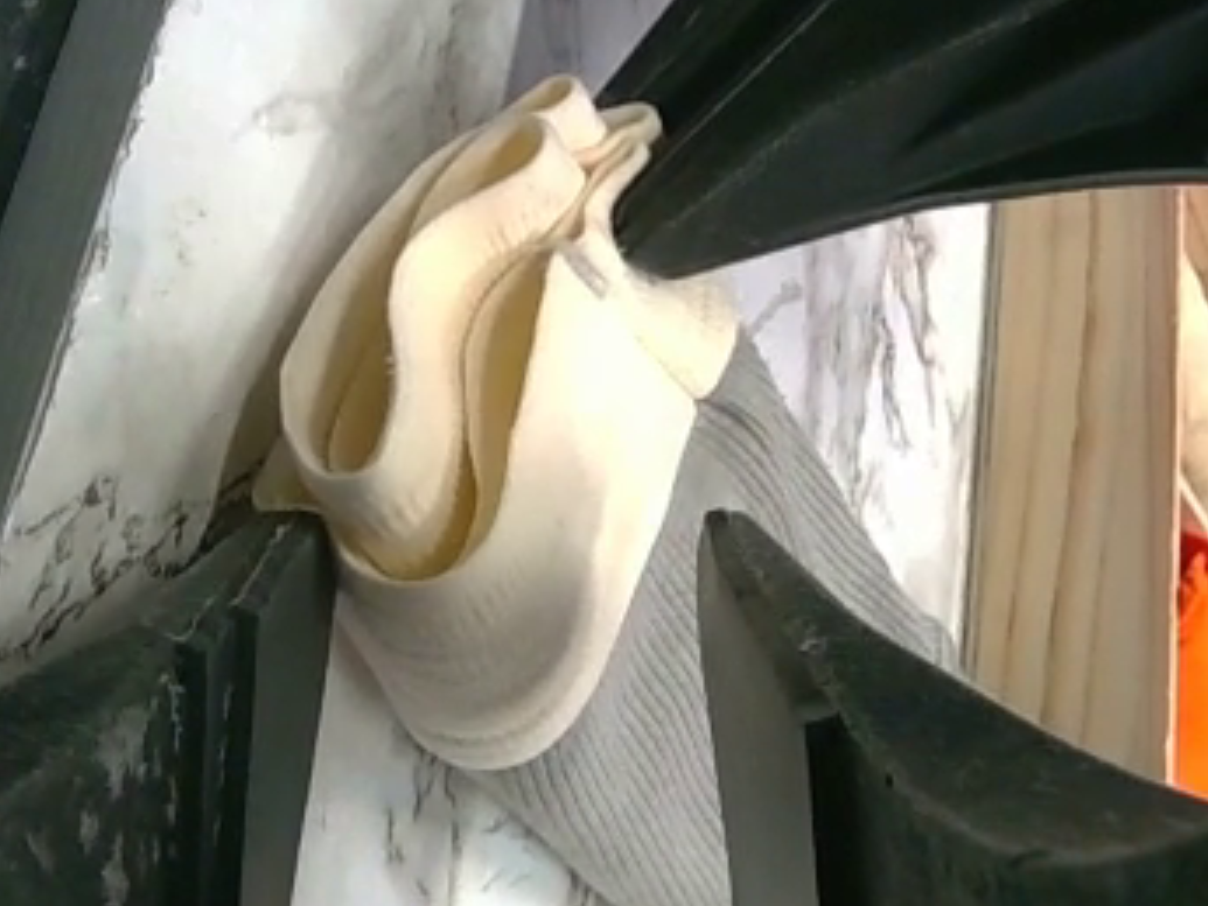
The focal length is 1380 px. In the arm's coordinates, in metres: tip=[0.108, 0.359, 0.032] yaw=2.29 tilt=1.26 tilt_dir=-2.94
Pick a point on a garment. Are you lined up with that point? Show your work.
Garment: pixel (523, 418)
Spot straight below the gripper: (507, 546)
Offset right in the picture: about 0.000 m
Offset up in the picture: about 0.013 m
Picture right, in the arm's axes = (cos(yaw), sin(yaw)) = (cos(2.29), sin(2.29)) = (-0.659, 0.752)
Picture up, in the arm's axes = (-sin(yaw), cos(yaw)) = (-0.752, -0.659)
Move = offset right * picture right + offset up * picture up = 0.000 * (-0.659, 0.752) + 0.013 * (-0.752, -0.659) = (-0.010, -0.009) m
Target = tip + move = (0.108, 0.359) + (-0.010, -0.009) = (0.098, 0.350) m
Length of the move = sqrt((-0.010)^2 + (-0.009)^2) = 0.013 m
Lined up (within 0.02 m)? 0.013 < 0.02, so yes
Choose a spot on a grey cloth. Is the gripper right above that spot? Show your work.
Grey cloth: pixel (625, 802)
Spot straight below the gripper: (507, 546)
Offset right in the picture: about 0.036 m
Offset up in the picture: about -0.035 m
Picture right, in the arm's axes = (cos(yaw), sin(yaw)) = (cos(2.29), sin(2.29)) = (-0.659, 0.752)
Picture up, in the arm's axes = (-sin(yaw), cos(yaw)) = (-0.752, -0.659)
Move = offset right * picture right + offset up * picture up = 0.036 * (-0.659, 0.752) + (-0.035) * (-0.752, -0.659) = (0.003, 0.050) m
Target = tip + move = (0.108, 0.359) + (0.003, 0.050) = (0.111, 0.409) m
Length of the move = sqrt(0.003^2 + 0.050^2) = 0.050 m
Lined up (within 0.02 m)? 0.050 >= 0.02, so no
